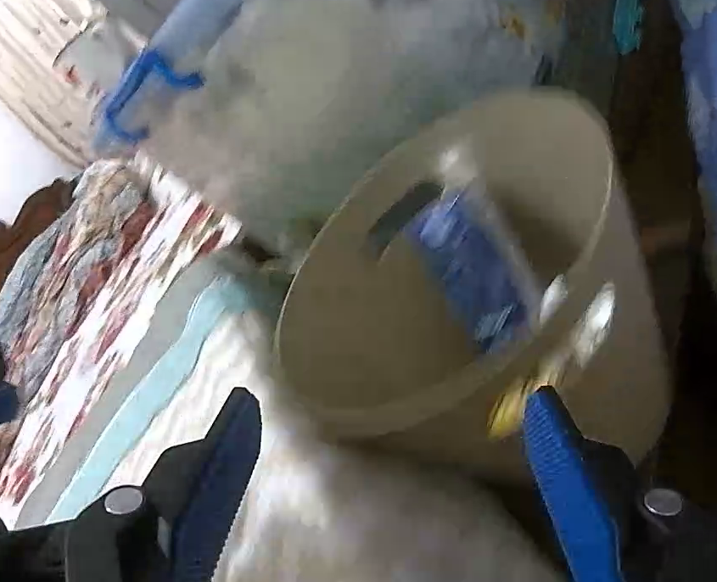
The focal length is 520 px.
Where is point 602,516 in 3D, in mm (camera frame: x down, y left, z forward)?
(37, -38, 72)

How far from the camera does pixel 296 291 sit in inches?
13.37

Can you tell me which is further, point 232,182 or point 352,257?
point 232,182

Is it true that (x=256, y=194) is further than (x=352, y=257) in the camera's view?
Yes

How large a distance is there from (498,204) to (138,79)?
299 millimetres

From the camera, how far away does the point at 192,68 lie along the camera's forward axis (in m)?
0.36

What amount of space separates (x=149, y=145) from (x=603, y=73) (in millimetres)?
528

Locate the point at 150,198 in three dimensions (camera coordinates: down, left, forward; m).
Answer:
(-0.286, 0.654, 1.538)

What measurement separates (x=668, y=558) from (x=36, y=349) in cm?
169.6

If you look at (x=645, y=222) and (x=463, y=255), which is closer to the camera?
(x=463, y=255)

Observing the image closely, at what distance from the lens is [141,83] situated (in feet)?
1.25

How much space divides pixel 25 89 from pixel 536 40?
2335 mm

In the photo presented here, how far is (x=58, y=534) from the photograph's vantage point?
70 millimetres

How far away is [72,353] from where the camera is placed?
4.161 ft

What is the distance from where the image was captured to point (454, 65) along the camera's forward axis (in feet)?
1.12

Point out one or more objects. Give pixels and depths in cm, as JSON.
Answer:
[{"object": "bin", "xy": [613, 273], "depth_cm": 19.1}, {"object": "blue carton", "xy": [468, 273], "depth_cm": 32.6}]

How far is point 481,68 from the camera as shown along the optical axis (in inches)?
13.89

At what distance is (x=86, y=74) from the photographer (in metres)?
0.48
